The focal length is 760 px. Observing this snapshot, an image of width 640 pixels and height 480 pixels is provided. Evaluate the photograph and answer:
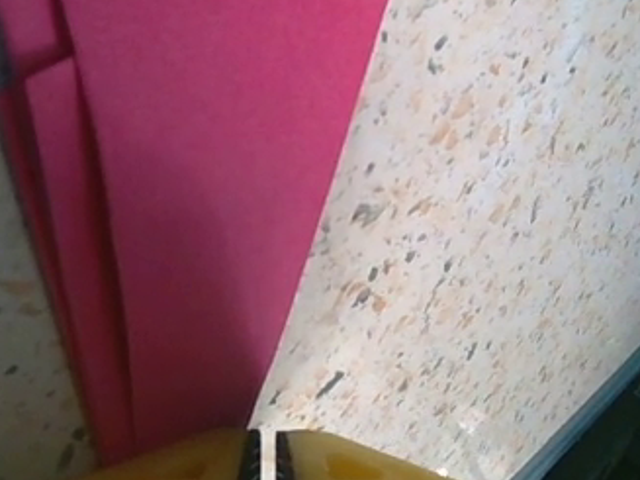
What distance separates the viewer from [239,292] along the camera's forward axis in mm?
79

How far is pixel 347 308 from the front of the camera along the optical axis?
0.341ft

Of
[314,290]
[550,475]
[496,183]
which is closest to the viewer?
[314,290]

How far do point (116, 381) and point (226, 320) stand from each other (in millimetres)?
13

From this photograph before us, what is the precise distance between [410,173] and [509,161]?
1.17 inches

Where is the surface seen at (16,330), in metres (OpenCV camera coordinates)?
(-0.025, 0.007, 0.061)

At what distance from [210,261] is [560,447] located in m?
0.228

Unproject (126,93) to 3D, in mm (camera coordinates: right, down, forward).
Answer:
(-15, -11, 56)

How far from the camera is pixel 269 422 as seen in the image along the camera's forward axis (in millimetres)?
102

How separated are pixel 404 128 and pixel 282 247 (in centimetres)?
2.4

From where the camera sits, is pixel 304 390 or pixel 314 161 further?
pixel 304 390

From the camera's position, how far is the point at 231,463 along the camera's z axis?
0.259 feet

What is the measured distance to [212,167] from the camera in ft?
0.219

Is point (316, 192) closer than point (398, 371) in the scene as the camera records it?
Yes

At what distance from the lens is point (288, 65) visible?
68 millimetres

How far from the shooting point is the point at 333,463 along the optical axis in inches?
3.16

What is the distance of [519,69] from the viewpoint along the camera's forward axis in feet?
0.358

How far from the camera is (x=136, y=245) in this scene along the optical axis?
0.064 m

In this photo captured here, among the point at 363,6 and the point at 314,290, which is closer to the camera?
the point at 363,6

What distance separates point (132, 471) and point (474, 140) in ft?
0.209

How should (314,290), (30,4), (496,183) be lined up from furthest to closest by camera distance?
(496,183), (314,290), (30,4)

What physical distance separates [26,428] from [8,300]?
0.015m

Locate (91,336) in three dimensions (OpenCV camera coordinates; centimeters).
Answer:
(-2.0, 0.8, 6.6)
